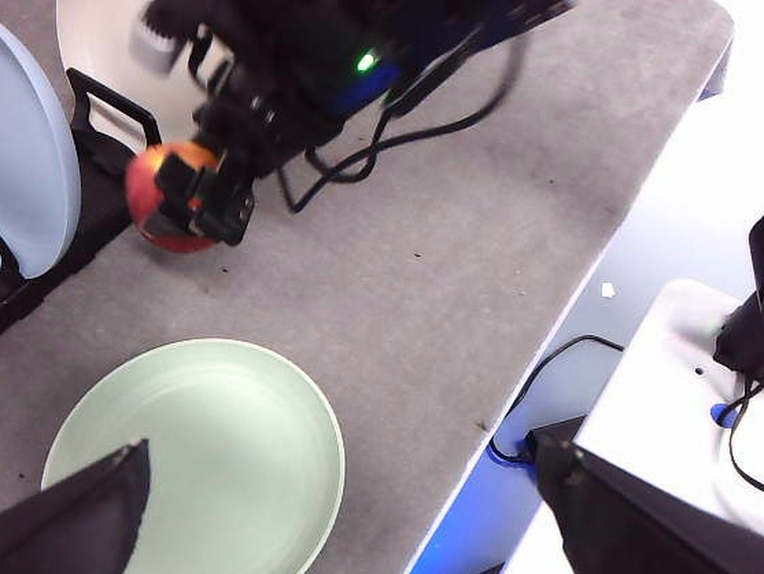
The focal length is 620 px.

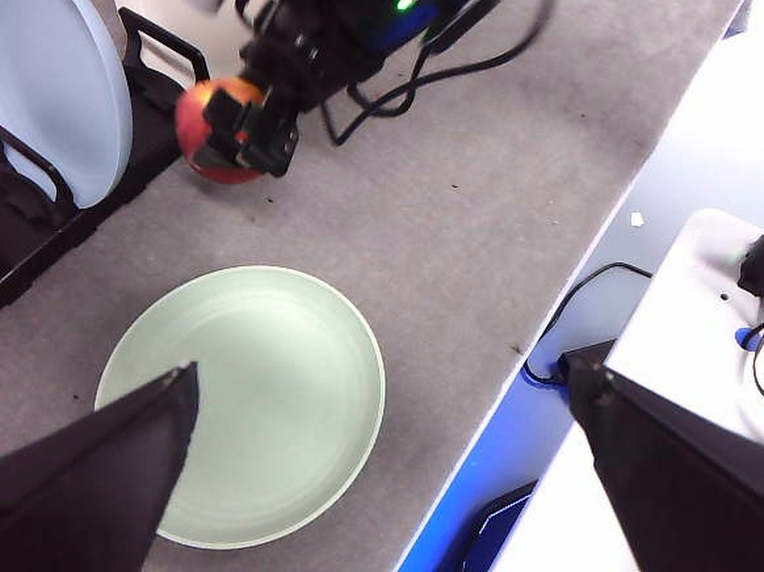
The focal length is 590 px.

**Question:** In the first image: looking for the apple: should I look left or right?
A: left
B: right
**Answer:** A

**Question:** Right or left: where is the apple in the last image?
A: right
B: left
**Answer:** B

